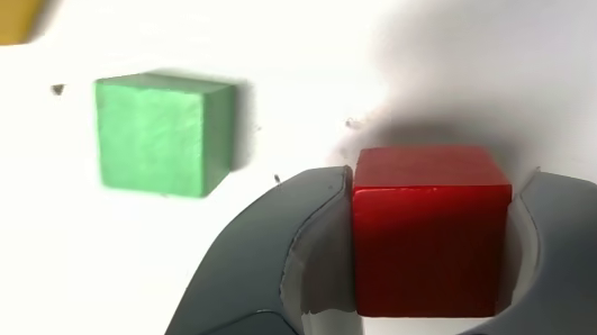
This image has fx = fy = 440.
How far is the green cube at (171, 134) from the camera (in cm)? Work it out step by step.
True size ≈ 5.1 cm
Endpoints: (98, 127), (232, 141)
Apparent size = √((232 - 98)² + (141 - 127)²) = 135 px
Distance from the camera = focal length · true size / apparent size = 440 · 5.1 / 135 = 16.6 cm
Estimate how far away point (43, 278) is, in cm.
21.9
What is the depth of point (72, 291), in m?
0.22
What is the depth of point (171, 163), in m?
0.16
